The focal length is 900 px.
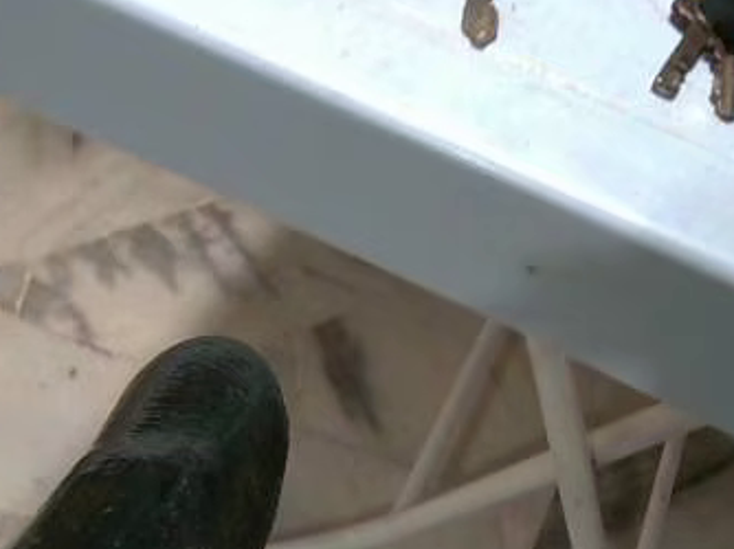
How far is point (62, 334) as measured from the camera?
98.8 centimetres

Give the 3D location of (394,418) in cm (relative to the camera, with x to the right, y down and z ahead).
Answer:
(2.9, 15.5, 95.6)

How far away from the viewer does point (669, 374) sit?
0.186m

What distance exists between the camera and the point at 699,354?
178 millimetres

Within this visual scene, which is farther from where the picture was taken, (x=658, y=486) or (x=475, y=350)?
(x=475, y=350)

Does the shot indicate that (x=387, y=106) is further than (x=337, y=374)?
No

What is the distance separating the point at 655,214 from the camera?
0.172 m

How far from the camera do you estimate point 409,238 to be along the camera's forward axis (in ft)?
0.643

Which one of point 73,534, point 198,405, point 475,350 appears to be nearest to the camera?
point 73,534

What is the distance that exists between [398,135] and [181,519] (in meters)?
0.123

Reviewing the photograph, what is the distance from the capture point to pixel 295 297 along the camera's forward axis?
1047 millimetres

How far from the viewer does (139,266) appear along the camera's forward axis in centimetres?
105.5

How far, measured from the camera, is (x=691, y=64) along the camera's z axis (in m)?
0.207

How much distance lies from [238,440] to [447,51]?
132mm

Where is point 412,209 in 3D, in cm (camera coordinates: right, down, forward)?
(1.0, -1.3, 19.1)

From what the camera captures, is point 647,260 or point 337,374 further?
point 337,374

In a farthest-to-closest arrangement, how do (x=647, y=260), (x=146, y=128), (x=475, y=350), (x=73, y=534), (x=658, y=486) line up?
(x=475, y=350) > (x=658, y=486) > (x=146, y=128) > (x=647, y=260) > (x=73, y=534)

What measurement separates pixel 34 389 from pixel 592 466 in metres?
0.621

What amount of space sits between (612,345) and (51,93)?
13.8 centimetres

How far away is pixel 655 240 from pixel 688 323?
2.0 centimetres

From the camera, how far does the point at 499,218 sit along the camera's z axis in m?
0.182

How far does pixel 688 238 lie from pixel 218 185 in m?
0.106

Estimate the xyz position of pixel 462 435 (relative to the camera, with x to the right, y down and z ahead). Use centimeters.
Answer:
(10.2, 17.4, 95.0)
